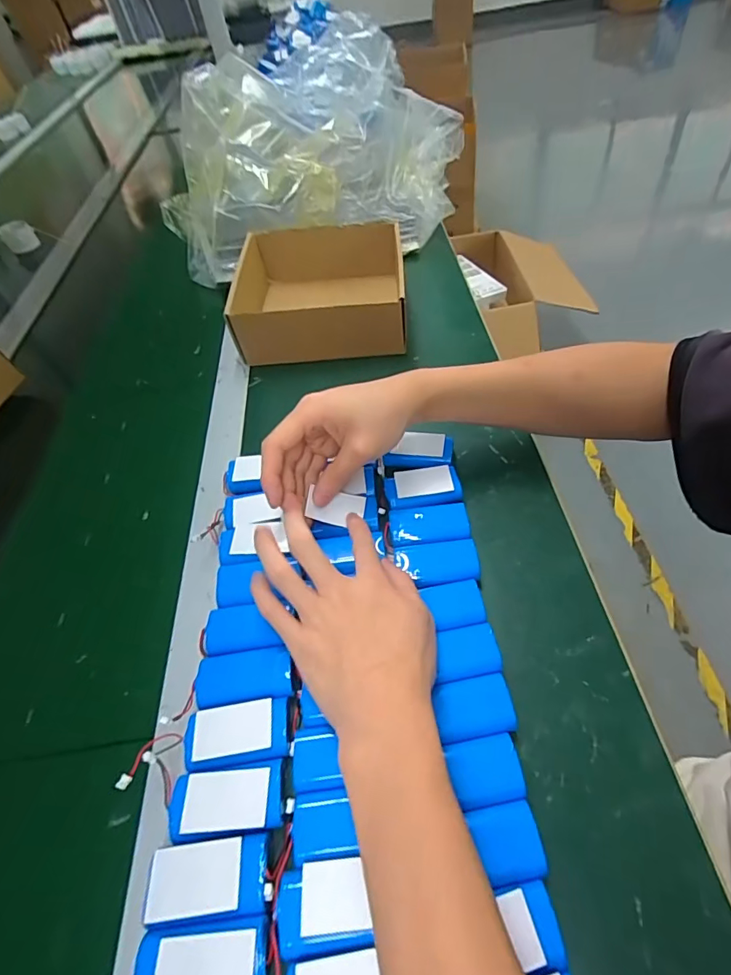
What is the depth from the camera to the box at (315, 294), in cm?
61.2
